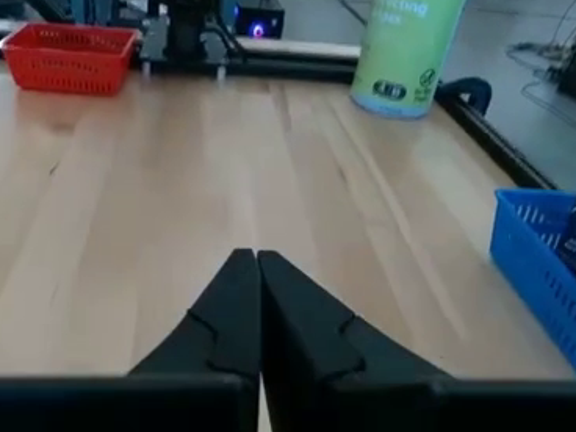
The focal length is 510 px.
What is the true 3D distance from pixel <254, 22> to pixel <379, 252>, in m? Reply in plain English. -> The Euclidean distance from pixel <254, 22> to pixel <379, 252> measures 2.334 meters.
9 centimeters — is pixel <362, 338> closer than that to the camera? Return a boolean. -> True
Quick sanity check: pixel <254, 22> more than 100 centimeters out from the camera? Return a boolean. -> True
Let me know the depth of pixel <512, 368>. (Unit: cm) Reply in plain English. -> Along the camera's viewing axis, pixel <512, 368> is 36.2 centimeters out.
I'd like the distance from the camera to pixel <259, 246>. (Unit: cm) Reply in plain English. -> Pixel <259, 246> has a depth from the camera of 41.7 centimeters.
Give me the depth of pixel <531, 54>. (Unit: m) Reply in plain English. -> The camera is separated from pixel <531, 54> by 4.237 meters.
